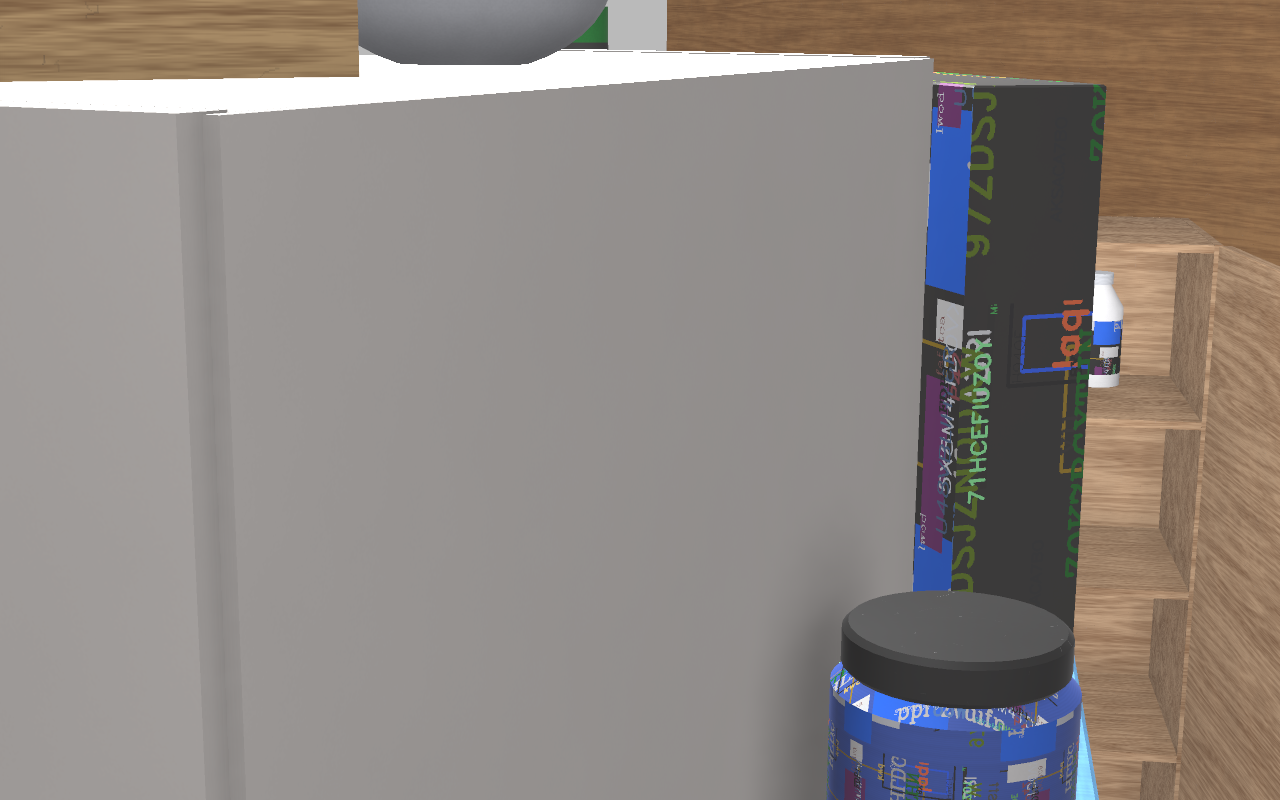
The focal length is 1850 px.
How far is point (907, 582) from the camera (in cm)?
69.7
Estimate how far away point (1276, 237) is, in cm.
445.7
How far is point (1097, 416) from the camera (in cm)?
203.0
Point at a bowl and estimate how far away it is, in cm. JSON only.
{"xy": [472, 29], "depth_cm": 52.5}
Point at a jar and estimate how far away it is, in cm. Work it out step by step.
Location: (953, 701)
Edge pixels: (830, 695), (1081, 695)
Apparent span = 1081 - 830 = 251 px
Physical span ≈ 7.8 cm
Distance from the camera = focal length × physical span / apparent span = 1850 × 7.8 / 251 = 57.5 cm
